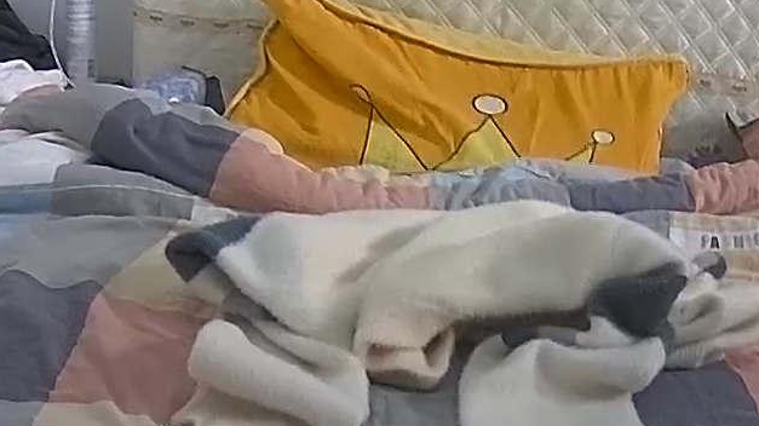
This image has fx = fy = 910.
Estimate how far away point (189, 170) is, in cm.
101.1
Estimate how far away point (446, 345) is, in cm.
75.0
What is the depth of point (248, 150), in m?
1.015
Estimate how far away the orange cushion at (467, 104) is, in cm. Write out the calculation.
Physical size ~ 60.6 cm
Edge pixels: (256, 59), (661, 146)
Size in the image = sqrt((661 - 256)**2 + (146 - 59)**2) = 414 px
Depth = focal length * physical size / size in the image = 910 * 60.6 / 414 = 133.2 cm
